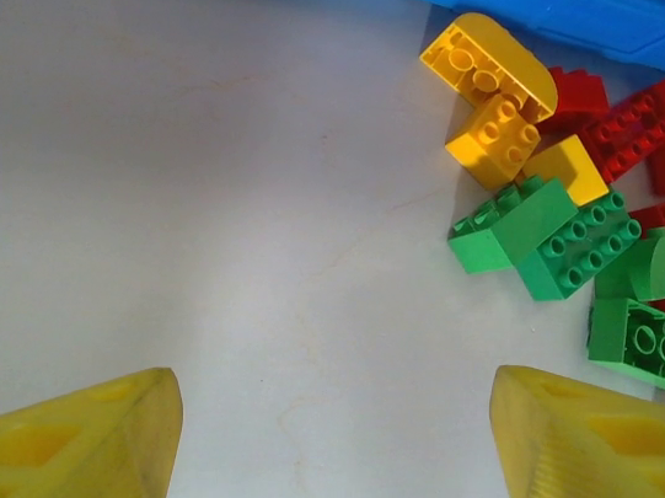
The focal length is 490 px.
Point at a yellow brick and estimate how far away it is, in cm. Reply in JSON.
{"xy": [566, 160], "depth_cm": 22.7}
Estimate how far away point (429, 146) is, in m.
0.234
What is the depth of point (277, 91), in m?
0.213
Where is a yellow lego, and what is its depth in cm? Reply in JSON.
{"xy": [476, 55], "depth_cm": 22.3}
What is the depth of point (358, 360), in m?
0.199
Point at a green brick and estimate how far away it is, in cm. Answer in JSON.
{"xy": [637, 341], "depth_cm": 23.2}
